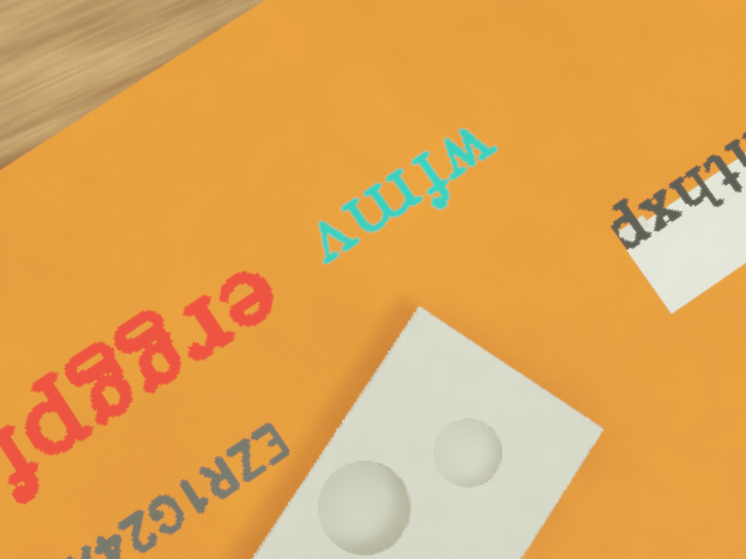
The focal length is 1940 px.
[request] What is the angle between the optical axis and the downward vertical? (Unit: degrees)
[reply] 9
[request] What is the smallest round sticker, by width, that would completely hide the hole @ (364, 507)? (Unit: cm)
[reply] 2.8
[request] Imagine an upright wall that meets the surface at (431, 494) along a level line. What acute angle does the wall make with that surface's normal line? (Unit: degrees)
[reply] 0
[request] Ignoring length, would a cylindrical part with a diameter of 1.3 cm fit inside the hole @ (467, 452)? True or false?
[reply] true
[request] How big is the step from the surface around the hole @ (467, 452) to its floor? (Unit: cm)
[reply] 0.3
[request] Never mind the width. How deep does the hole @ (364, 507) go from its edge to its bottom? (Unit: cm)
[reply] 0.7
